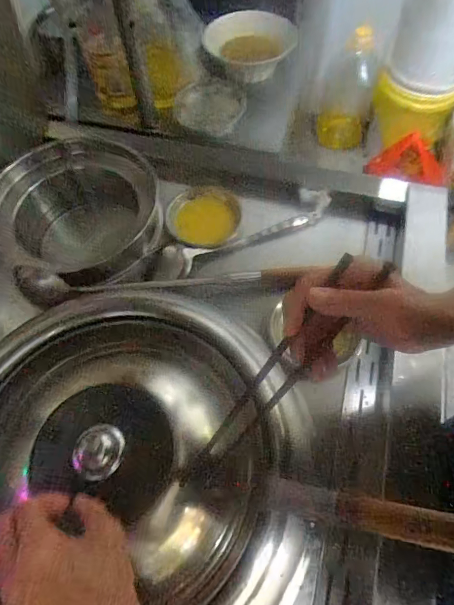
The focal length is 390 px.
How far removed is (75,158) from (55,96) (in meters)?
0.171

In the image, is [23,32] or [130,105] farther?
[130,105]

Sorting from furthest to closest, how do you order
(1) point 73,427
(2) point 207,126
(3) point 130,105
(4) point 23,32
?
(2) point 207,126
(3) point 130,105
(4) point 23,32
(1) point 73,427

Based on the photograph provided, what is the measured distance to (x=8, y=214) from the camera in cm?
72.3

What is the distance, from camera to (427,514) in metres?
0.383

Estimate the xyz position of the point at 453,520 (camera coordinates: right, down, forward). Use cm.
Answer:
(21.6, 20.8, 37.3)

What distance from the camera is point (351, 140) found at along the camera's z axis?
186.7 centimetres

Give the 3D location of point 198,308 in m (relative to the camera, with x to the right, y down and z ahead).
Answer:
(-0.044, 0.010, 0.609)

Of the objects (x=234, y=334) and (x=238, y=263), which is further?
(x=238, y=263)

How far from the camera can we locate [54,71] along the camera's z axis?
0.787 metres

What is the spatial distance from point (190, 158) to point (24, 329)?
1.551 feet

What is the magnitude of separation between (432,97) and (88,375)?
1.647 meters

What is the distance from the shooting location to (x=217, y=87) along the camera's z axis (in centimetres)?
83.6

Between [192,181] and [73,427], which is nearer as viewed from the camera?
[73,427]

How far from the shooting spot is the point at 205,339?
21.96 inches

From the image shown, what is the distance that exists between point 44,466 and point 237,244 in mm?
470

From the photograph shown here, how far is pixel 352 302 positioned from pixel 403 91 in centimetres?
149.9

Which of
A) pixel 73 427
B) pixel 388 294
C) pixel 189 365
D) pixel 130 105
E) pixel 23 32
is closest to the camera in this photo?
pixel 388 294

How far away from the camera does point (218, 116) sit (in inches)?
35.74

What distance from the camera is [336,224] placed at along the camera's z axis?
30.71 inches

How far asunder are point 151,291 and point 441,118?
1.734 metres

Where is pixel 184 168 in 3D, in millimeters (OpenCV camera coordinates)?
(-91, -285, 835)

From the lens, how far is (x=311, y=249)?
30.09 inches
